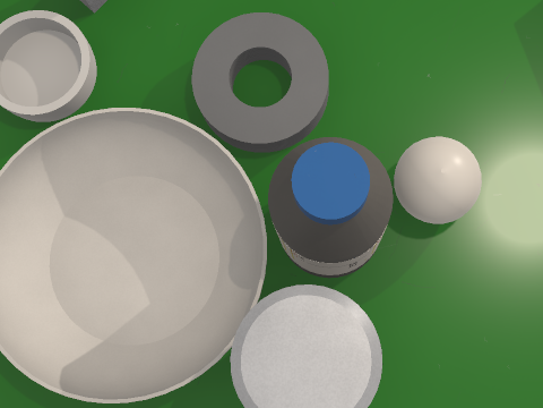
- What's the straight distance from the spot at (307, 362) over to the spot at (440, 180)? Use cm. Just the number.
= 13.7
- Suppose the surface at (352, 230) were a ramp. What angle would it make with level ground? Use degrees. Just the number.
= 59
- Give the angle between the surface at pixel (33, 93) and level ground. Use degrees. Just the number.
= 0
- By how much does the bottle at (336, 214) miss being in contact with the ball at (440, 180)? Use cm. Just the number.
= 0.9
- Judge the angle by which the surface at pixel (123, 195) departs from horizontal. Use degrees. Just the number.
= 0
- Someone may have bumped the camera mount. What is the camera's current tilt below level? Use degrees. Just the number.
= 79
